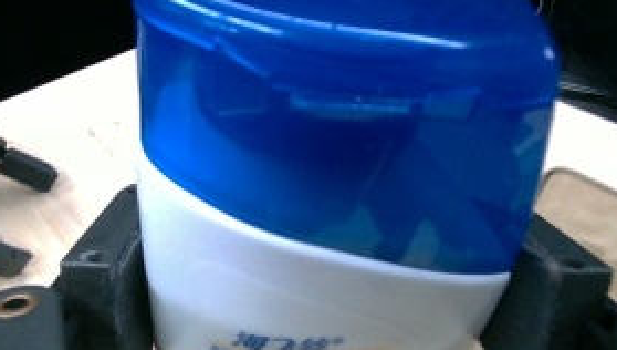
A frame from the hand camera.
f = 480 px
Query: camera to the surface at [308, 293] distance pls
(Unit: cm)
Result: 6.1 cm
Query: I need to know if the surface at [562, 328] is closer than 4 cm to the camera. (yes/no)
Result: No
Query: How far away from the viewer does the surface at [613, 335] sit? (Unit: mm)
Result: 70 mm
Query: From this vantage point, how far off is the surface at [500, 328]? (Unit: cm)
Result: 8.4 cm
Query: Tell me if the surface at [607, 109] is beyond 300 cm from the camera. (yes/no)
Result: No
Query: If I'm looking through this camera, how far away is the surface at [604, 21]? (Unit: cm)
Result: 136.7 cm
